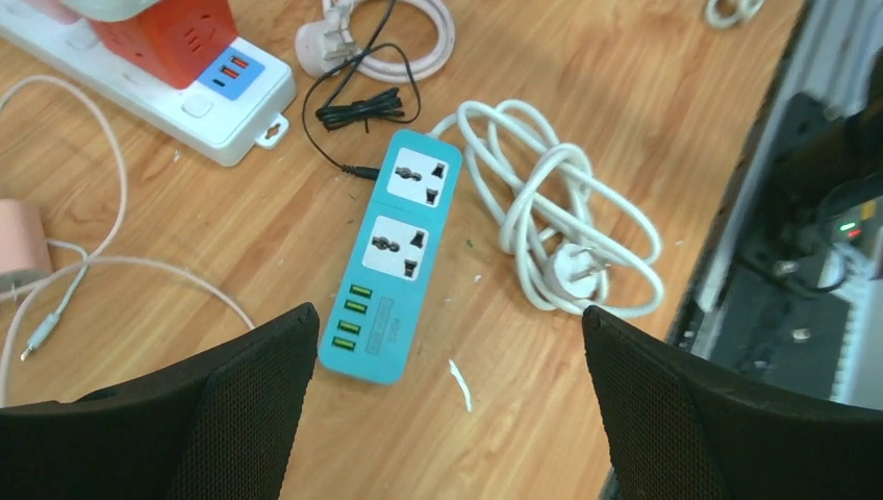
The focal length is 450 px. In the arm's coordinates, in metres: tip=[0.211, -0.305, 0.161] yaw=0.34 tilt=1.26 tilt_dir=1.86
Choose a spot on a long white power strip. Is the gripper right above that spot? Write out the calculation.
Long white power strip: at (219, 124)
Going straight down, the gripper lands at: (411, 368)
Gap right in the image ≈ -0.132 m
Gap up in the image ≈ 0.138 m
Image right, in the arm's axes = (cos(yaw), sin(yaw)) = (cos(0.34), sin(0.34)) = (0.943, 0.333)
Image up, in the arm's axes = (-sin(yaw), cos(yaw)) = (-0.333, 0.943)
Move = gap right × image right + gap up × image up = -0.132 × (0.943, 0.333) + 0.138 × (-0.333, 0.943) = (-0.170, 0.086) m
New position = tip + move = (0.211, -0.305) + (-0.170, 0.086) = (0.041, -0.219) m
Distance to move = √((-0.170)² + 0.086²) = 0.191 m
Lined up (within 0.02 m)? 0.191 ≥ 0.02, so no
